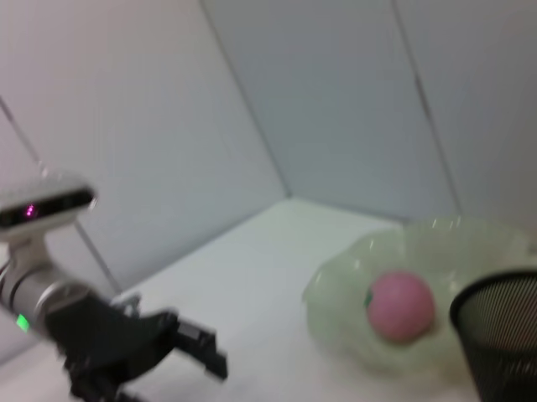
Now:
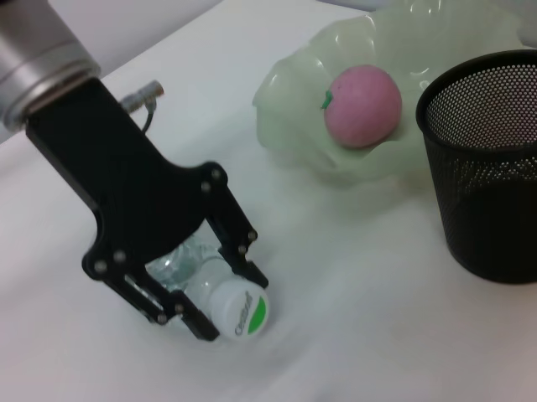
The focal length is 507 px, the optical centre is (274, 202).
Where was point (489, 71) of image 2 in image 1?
[510, 283]
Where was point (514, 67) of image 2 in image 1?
[527, 280]
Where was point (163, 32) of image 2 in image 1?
[216, 232]
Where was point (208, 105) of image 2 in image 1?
[258, 298]
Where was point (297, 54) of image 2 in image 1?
[340, 258]
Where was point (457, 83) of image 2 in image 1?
[484, 291]
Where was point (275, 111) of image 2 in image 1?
[323, 306]
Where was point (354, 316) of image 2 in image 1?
out of view
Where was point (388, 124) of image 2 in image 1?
[425, 321]
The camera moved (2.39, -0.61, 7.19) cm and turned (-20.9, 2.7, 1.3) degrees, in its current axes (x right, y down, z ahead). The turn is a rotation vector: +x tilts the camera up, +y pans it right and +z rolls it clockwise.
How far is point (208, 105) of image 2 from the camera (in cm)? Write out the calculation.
In image 1: (258, 298)
Lens distortion: small
With the camera's turn undone = (258, 298) rotated by (20.9, -2.7, -1.3) degrees = (234, 112)
Shift in x = 234 - 208 = 26 px
Pixels from centre = 234 - 274 = -40 px
Depth = (focal length * move right - pixels from centre * move ahead) / shift = (507 * 2.39 - (-40) * 7.19) / 26 = (1211.73 - (-287.6)) / 26 = 1499.33 / 26 = 57.7 cm
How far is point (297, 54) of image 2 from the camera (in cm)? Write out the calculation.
In image 1: (340, 258)
Lens distortion: small
With the camera's turn undone = (340, 258) rotated by (20.9, -2.7, -1.3) degrees = (316, 69)
Shift in x = 316 - 297 = 19 px
Pixels from centre = 316 - 274 = 42 px
Depth = (focal length * move right - pixels from centre * move ahead) / shift = (507 * 2.39 - 42 * 7.19) / 19 = (1211.73 - 301.98) / 19 = 909.75 / 19 = 47.9 cm
